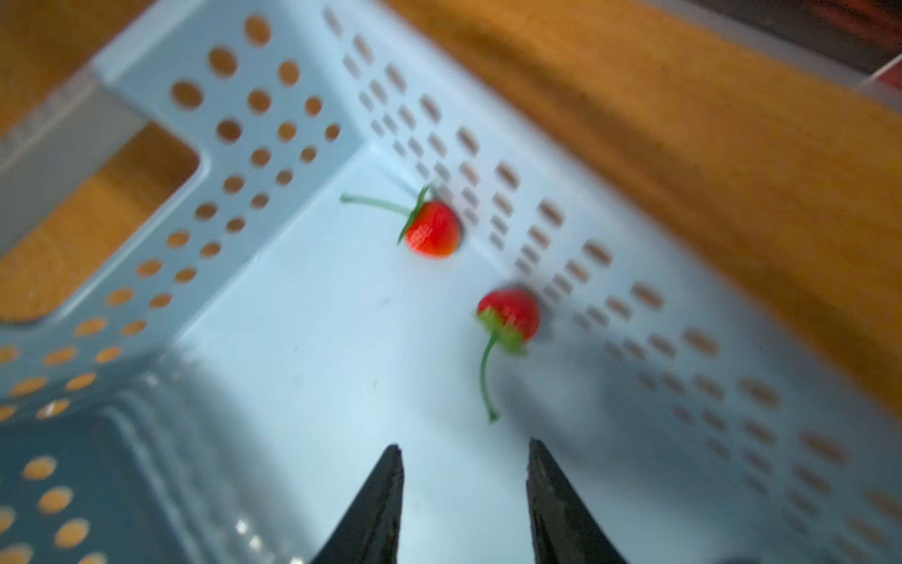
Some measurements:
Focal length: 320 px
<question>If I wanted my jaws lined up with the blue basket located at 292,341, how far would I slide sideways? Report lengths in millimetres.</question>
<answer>79mm left, approximately.</answer>
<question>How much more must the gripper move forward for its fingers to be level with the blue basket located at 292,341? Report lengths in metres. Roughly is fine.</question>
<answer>0.06m along the approach axis.</answer>
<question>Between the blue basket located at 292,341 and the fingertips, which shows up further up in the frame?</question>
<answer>In the frame, the blue basket located at 292,341 appears further up.</answer>
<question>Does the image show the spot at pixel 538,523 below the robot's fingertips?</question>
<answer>Yes.</answer>
